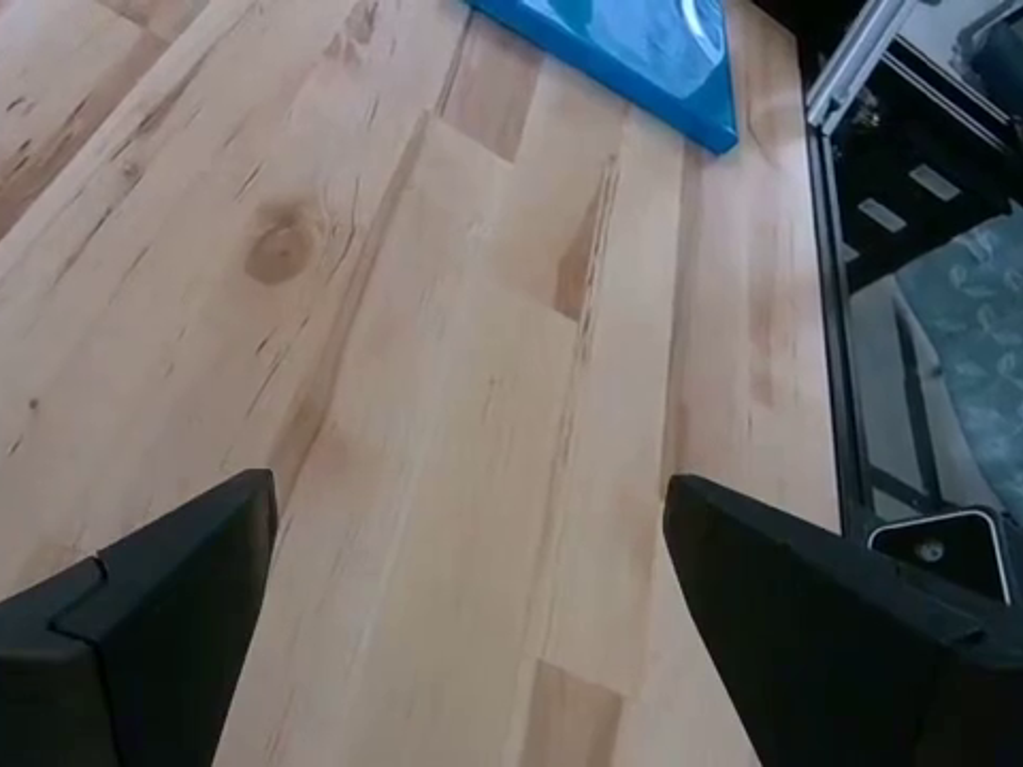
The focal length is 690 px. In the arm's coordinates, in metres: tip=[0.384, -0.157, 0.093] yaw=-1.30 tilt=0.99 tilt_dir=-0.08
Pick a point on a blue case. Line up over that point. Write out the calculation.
Blue case: pixel (644, 43)
Going straight down, the gripper lands at: (306, 624)
Offset right in the image ≈ 0.148 m
Offset up in the image ≈ 0.309 m
Image right, in the arm's axes = (cos(yaw), sin(yaw)) = (cos(-1.30), sin(-1.30)) = (0.267, -0.964)
Image up, in the arm's axes = (-sin(yaw), cos(yaw)) = (0.964, 0.267)
Move = offset right × image right + offset up × image up = 0.148 × (0.267, -0.964) + 0.309 × (0.964, 0.267) = (0.337, -0.060) m
New position = tip + move = (0.384, -0.157) + (0.337, -0.060) = (0.721, -0.217) m
Distance to move = √(0.337² + (-0.060)²) = 0.342 m
Lined up before moving (within 0.02 m)? 0.342 ≥ 0.02, so no
